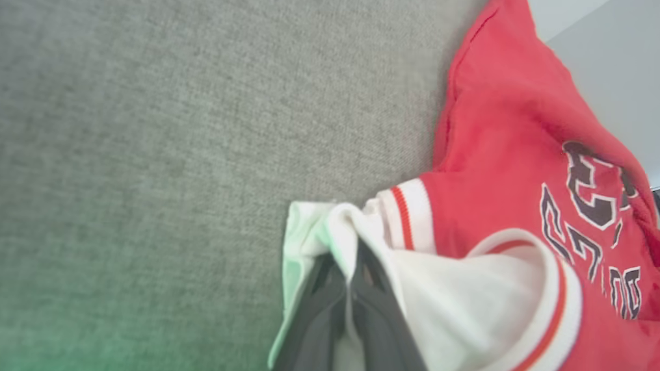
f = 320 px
Between the spot at pixel <267, 3> and the spot at pixel <222, 234>, what's closest to the camera?
Answer:
The closer one is the spot at pixel <222, 234>.
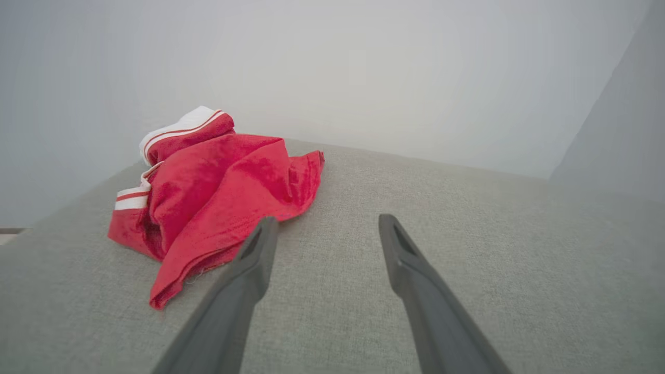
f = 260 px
Between the spot at pixel <206, 215> and the spot at pixel <301, 181>, what's closest to the camera?
Answer:
The closer one is the spot at pixel <206, 215>.
